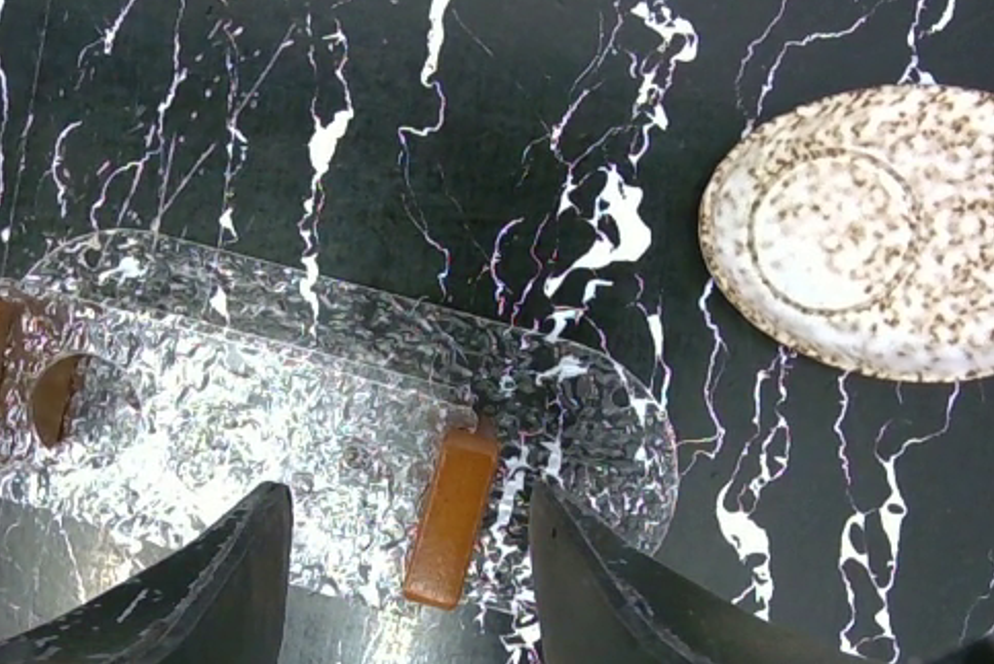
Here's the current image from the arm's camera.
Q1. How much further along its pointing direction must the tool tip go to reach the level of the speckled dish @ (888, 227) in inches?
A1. 7.0 in

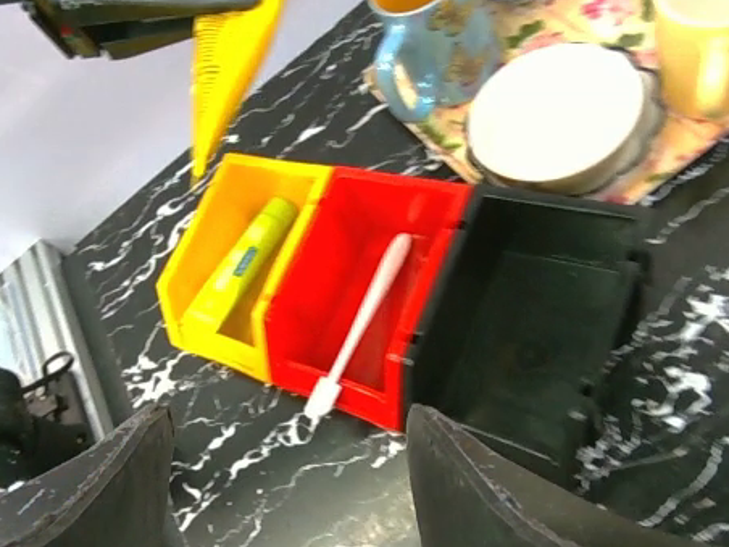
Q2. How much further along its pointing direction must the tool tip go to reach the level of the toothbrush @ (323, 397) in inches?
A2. 7.4 in

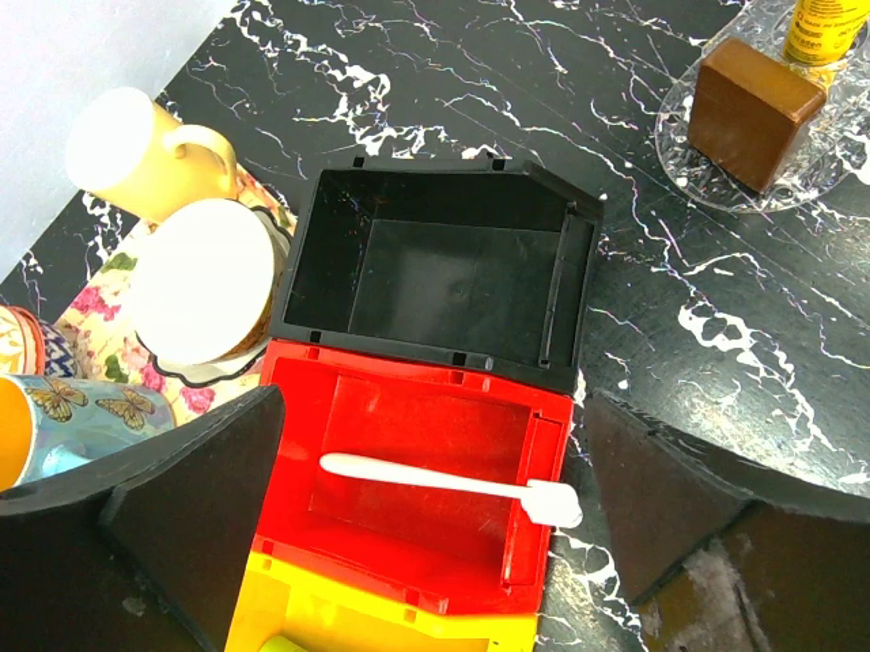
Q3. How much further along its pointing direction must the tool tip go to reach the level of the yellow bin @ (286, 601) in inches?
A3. 0.4 in

